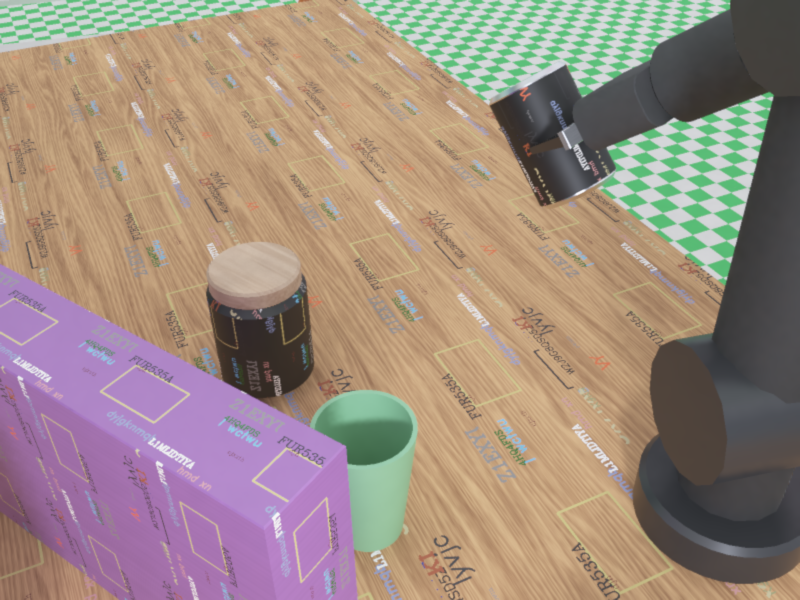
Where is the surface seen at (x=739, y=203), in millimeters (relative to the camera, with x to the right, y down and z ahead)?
(861, -245, 2159)

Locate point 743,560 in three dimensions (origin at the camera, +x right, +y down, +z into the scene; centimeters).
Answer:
(20.7, 15.7, 51.4)

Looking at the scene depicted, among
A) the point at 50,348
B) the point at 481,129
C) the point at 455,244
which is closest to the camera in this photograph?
the point at 50,348

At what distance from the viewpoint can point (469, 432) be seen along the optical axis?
25.07 inches

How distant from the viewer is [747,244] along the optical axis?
436 mm

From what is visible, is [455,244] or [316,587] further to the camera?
[455,244]

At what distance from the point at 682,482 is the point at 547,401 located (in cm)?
13.7

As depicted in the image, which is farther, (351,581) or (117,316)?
(117,316)

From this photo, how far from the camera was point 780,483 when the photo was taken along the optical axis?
512mm

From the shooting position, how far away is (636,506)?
1.864ft

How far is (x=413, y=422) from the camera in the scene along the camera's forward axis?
0.519m

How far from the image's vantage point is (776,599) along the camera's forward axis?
0.524m

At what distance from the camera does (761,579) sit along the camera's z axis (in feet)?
1.727

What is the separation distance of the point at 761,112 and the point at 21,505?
8.260ft

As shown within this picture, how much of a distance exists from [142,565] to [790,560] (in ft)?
1.265

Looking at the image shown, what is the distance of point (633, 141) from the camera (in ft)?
7.972

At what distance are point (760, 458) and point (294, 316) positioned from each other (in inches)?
12.92
